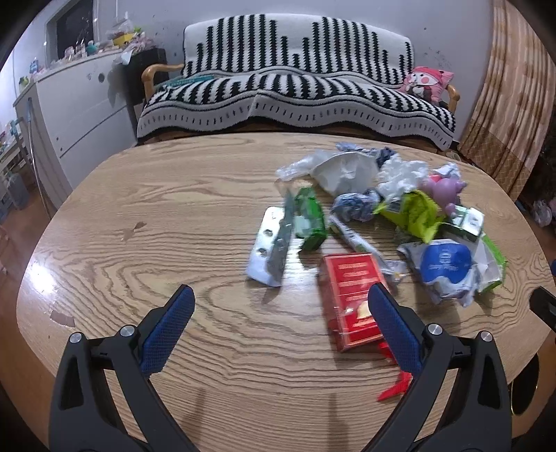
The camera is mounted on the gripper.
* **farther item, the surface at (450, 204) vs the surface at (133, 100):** surface at (133, 100)
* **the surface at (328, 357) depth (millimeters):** 155
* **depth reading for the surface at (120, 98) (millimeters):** 968
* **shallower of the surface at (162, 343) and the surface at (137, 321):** surface at (162, 343)
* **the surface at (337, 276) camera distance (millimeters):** 181
